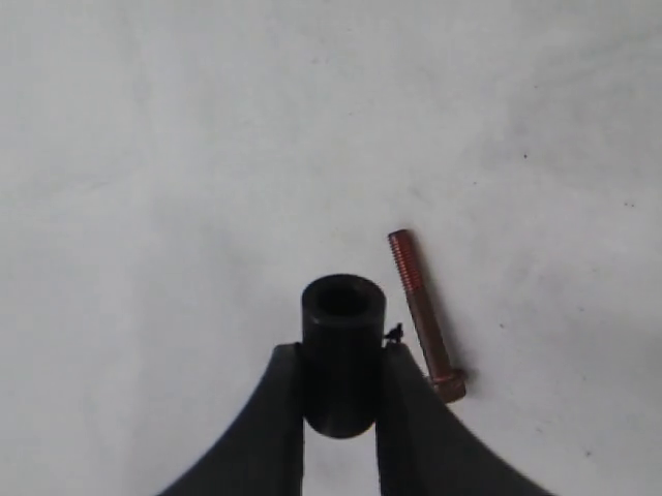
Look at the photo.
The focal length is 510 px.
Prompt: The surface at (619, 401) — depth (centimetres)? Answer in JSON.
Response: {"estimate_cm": 18.2}

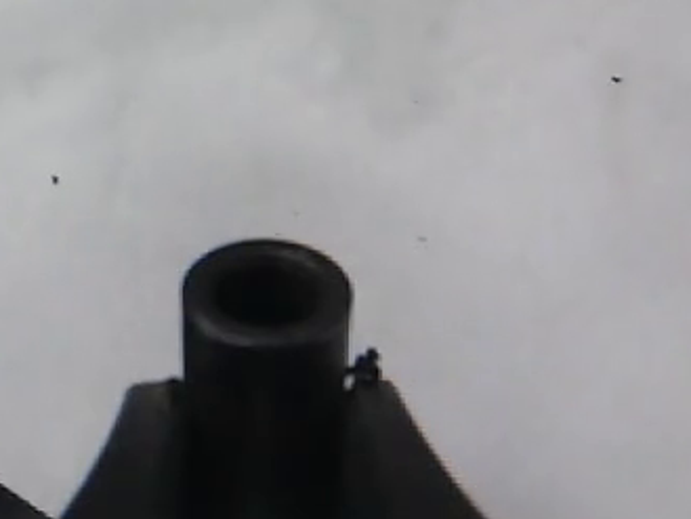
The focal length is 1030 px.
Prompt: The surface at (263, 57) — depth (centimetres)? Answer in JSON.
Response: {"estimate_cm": 44.0}

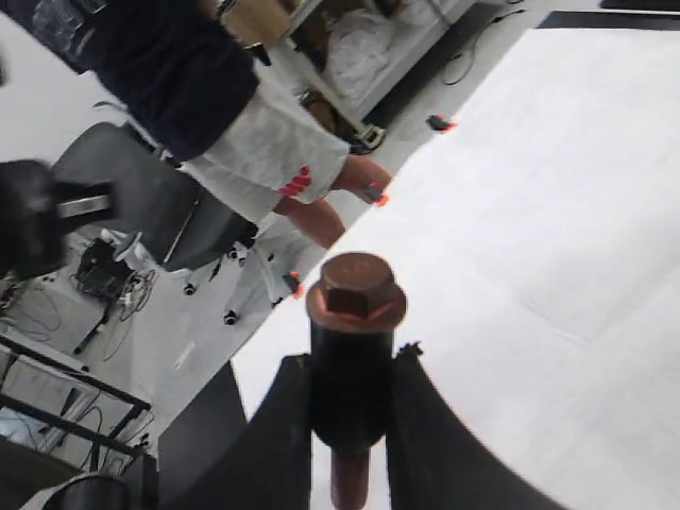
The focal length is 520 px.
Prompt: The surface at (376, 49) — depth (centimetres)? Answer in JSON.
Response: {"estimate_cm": 254.7}

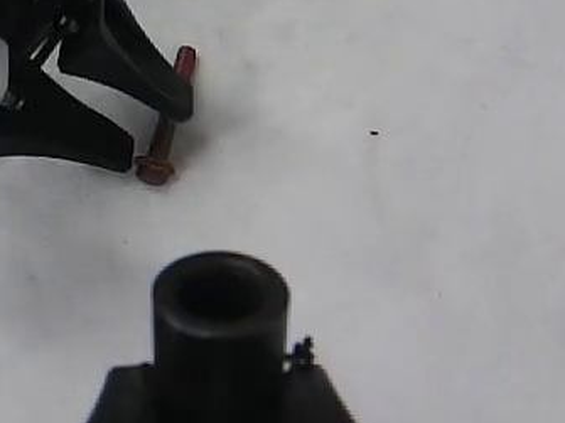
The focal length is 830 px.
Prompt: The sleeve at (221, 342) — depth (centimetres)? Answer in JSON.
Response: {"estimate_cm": 9.7}

